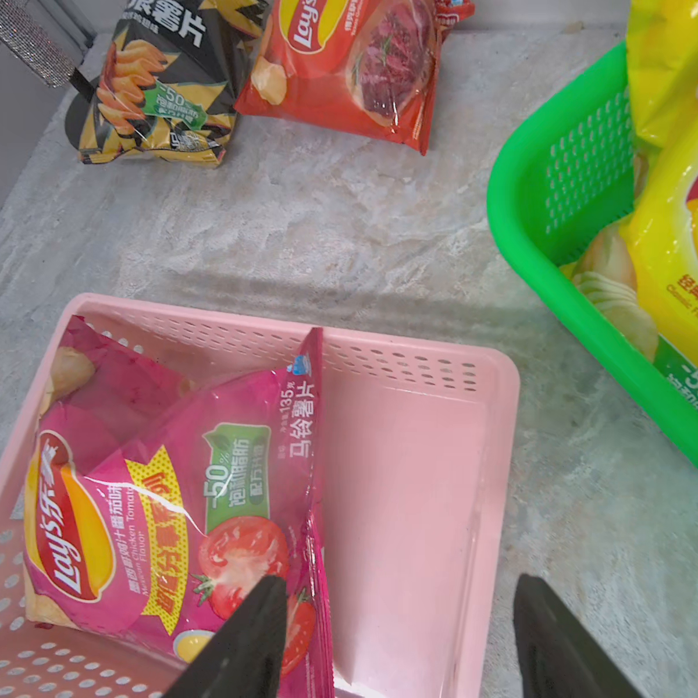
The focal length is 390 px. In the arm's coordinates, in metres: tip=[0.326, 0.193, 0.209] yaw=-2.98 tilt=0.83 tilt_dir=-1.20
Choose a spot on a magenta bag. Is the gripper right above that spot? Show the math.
Magenta bag: pixel (166, 527)
Going straight down, the gripper lands at: (464, 545)
Offset right in the image ≈ -0.149 m
Offset up in the image ≈ 0.010 m
Image right, in the arm's axes = (cos(yaw), sin(yaw)) = (cos(-2.98), sin(-2.98)) = (-0.987, -0.161)
Image up, in the arm's axes = (-sin(yaw), cos(yaw)) = (0.161, -0.987)
Move = offset right · image right + offset up · image up = -0.149 · (-0.987, -0.161) + 0.010 · (0.161, -0.987) = (0.149, 0.014) m
Goal = tip + move = (0.326, 0.193) + (0.149, 0.014) = (0.475, 0.207) m
Length of the move = √(0.149² + 0.014²) = 0.150 m
Lined up (within 0.02 m)? 0.150 ≥ 0.02, so no
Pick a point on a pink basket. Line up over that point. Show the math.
Pink basket: pixel (422, 401)
Going straight down, the gripper lands at: (464, 545)
Offset right in the image ≈ -0.028 m
Offset up in the image ≈ 0.096 m
Image right, in the arm's axes = (cos(yaw), sin(yaw)) = (cos(-2.98), sin(-2.98)) = (-0.987, -0.161)
Image up, in the arm's axes = (-sin(yaw), cos(yaw)) = (0.161, -0.987)
Move = offset right · image right + offset up · image up = -0.028 · (-0.987, -0.161) + 0.096 · (0.161, -0.987) = (0.043, -0.090) m
Goal = tip + move = (0.326, 0.193) + (0.043, -0.090) = (0.369, 0.103) m
Length of the move = √(0.043² + (-0.090)²) = 0.100 m
Already lined up (within 0.02 m)? 0.100 ≥ 0.02, so no
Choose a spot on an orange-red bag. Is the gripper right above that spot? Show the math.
Orange-red bag: pixel (348, 56)
Going straight down, the gripper lands at: (464, 545)
Offset right in the image ≈ -0.076 m
Offset up in the image ≈ 0.363 m
Image right, in the arm's axes = (cos(yaw), sin(yaw)) = (cos(-2.98), sin(-2.98)) = (-0.987, -0.161)
Image up, in the arm's axes = (-sin(yaw), cos(yaw)) = (0.161, -0.987)
Move = offset right · image right + offset up · image up = -0.076 · (-0.987, -0.161) + 0.363 · (0.161, -0.987) = (0.133, -0.346) m
Goal = tip + move = (0.326, 0.193) + (0.133, -0.346) = (0.459, -0.153) m
Length of the move = √(0.133² + (-0.346)²) = 0.371 m
Lined up (within 0.02 m)? 0.371 ≥ 0.02, so no
